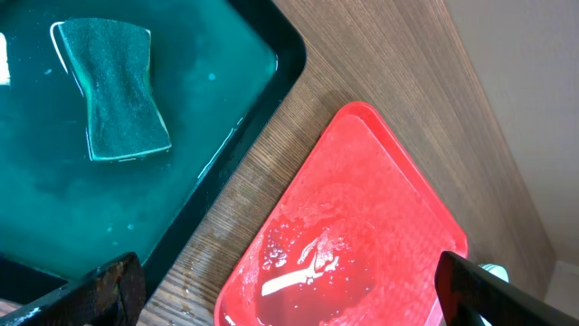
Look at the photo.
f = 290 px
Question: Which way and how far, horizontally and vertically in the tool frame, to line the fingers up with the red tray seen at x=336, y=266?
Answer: right 6cm, down 20cm

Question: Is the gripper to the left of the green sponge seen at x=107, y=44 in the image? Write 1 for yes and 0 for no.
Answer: 0

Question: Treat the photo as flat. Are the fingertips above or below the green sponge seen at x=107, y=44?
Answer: below

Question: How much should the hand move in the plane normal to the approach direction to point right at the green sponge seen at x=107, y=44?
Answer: left 12cm, up 6cm

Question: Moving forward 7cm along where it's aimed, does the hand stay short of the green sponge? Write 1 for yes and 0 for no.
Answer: 1

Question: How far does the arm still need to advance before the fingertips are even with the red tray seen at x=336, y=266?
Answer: approx. 20cm

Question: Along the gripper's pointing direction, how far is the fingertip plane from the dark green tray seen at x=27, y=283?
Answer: approx. 6cm

